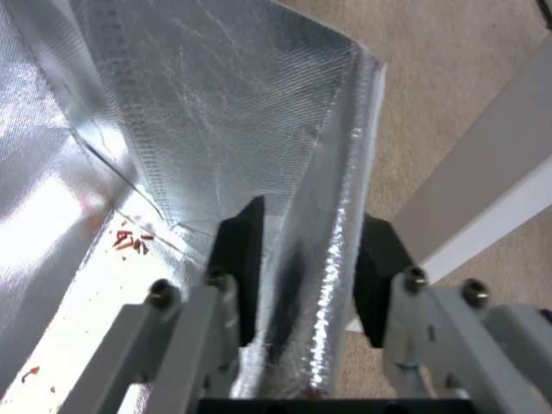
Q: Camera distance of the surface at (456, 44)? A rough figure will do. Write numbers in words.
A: fifty-eight centimetres
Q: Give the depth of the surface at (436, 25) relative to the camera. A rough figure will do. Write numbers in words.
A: sixty centimetres
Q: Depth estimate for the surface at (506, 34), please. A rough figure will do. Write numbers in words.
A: sixty-three centimetres
